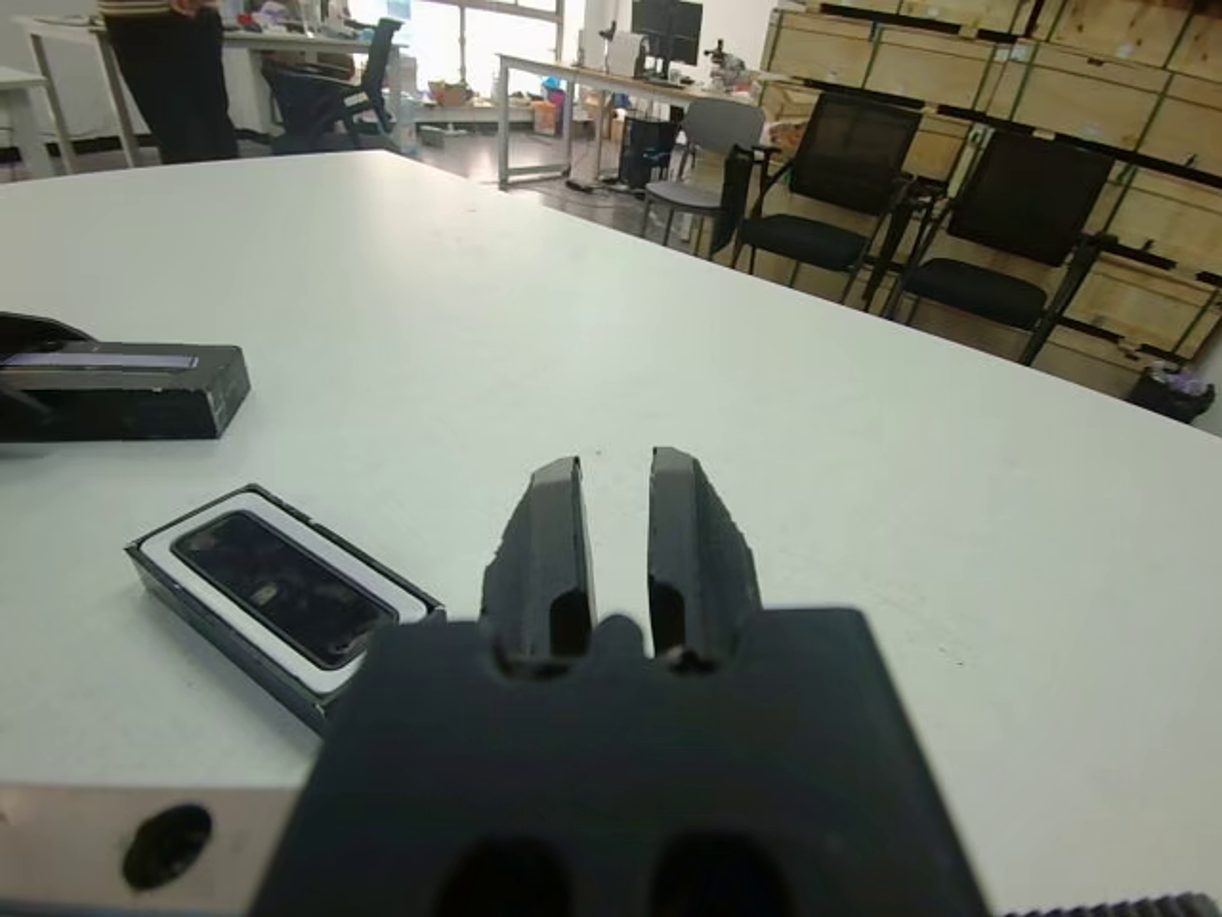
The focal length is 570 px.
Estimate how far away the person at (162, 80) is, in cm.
165.8
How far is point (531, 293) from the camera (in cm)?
48.0
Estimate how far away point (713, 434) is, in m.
0.348
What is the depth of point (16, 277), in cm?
38.0
